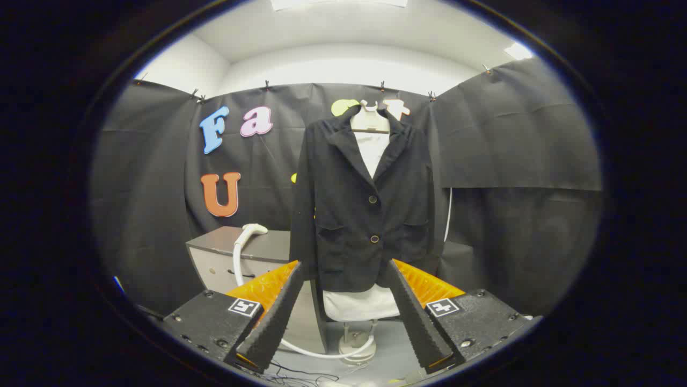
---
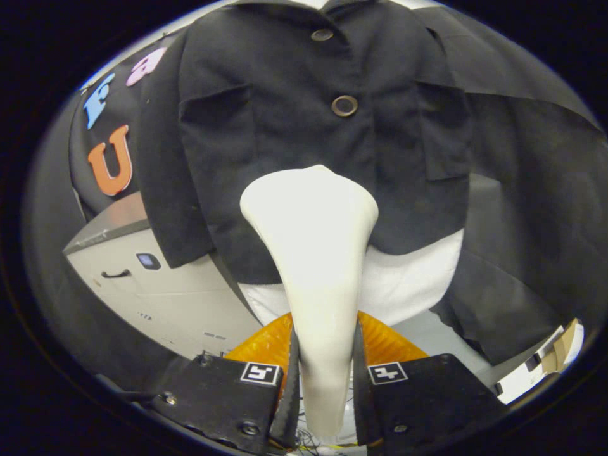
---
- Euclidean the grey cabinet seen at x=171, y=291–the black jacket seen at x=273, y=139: 35.7 centimeters
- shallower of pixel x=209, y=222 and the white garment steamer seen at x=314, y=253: the white garment steamer seen at x=314, y=253
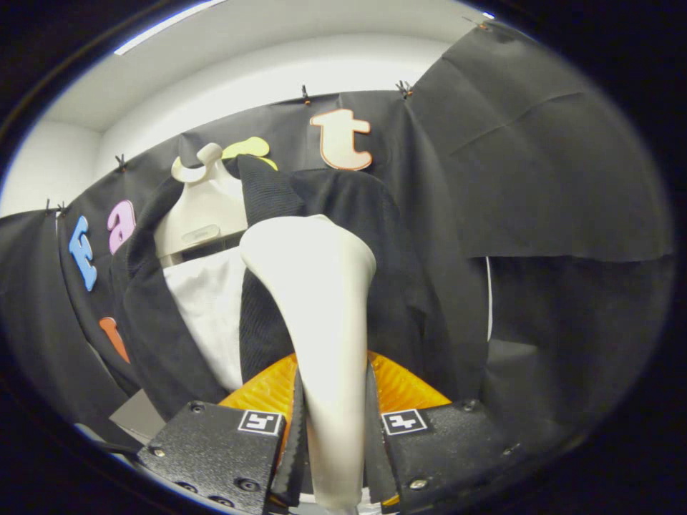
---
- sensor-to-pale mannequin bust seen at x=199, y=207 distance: 21.0 centimeters
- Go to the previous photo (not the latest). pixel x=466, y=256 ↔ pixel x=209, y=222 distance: 96.2 centimeters
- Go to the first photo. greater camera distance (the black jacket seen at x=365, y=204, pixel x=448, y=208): pixel x=448, y=208
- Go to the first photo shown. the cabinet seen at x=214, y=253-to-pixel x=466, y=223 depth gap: 42.7 centimeters
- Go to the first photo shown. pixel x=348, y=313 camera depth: 44.1 centimeters
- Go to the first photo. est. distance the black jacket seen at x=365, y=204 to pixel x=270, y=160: 69.5 centimeters
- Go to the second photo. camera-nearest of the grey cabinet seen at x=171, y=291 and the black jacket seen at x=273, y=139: the black jacket
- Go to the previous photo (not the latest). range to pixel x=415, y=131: 17.7 centimeters
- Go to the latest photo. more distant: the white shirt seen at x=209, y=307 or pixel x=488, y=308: pixel x=488, y=308
